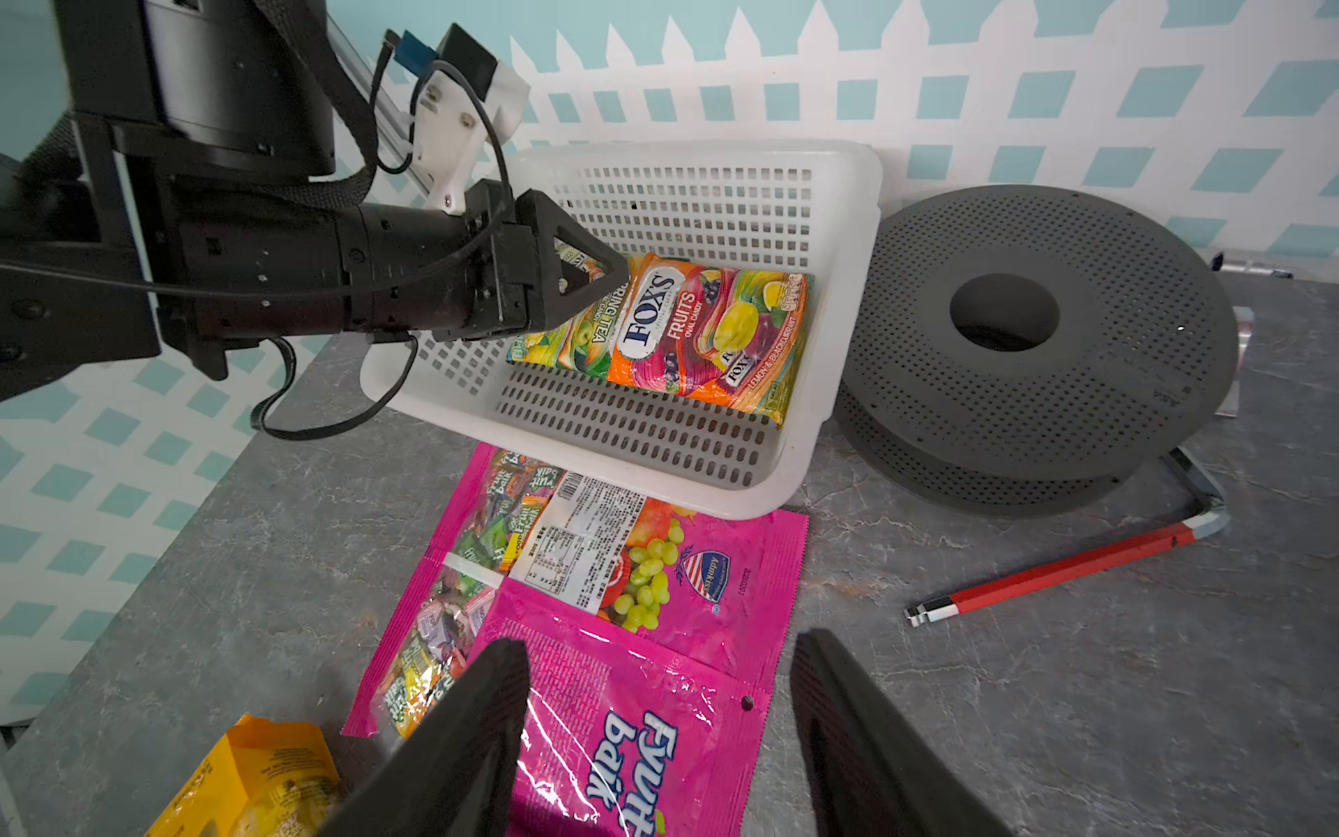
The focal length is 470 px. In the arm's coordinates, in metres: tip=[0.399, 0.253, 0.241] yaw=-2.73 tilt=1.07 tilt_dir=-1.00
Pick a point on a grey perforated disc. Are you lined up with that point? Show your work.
Grey perforated disc: at (1081, 364)
Where the gripper would land if it went straight down: (768, 715)
Error right in the image ≈ 0.194 m
Error up in the image ≈ 0.151 m
Image right, in the arm's axes = (cos(yaw), sin(yaw)) = (cos(-2.73), sin(-2.73)) = (-0.916, -0.400)
Image up, in the arm's axes = (-sin(yaw), cos(yaw)) = (0.400, -0.916)
Move = error right × image right + error up × image up = 0.194 × (-0.916, -0.400) + 0.151 × (0.400, -0.916) = (-0.117, -0.216) m
New position = tip + move = (0.399, 0.253) + (-0.117, -0.216) = (0.282, 0.037) m
Length of the move = √((-0.117)² + (-0.216)²) = 0.246 m
Lined up (within 0.02 m)? 0.246 ≥ 0.02, so no
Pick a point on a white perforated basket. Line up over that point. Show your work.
White perforated basket: at (732, 204)
Where the gripper would land if it went straight down: (768, 715)
Error right in the image ≈ 0.018 m (measured in the arm's xy plane; from this camera angle, the point appears left of the landing spot)
Error up in the image ≈ 0.343 m
Image right, in the arm's axes = (cos(yaw), sin(yaw)) = (cos(-2.73), sin(-2.73)) = (-0.916, -0.400)
Image up, in the arm's axes = (-sin(yaw), cos(yaw)) = (0.400, -0.916)
Move = error right × image right + error up × image up = 0.018 × (-0.916, -0.400) + 0.343 × (0.400, -0.916) = (0.121, -0.321) m
New position = tip + move = (0.399, 0.253) + (0.121, -0.321) = (0.520, -0.068) m
Length of the move = √(0.121² + (-0.321)²) = 0.343 m
Lined up already (within 0.02 m)? 0.343 ≥ 0.02, so no
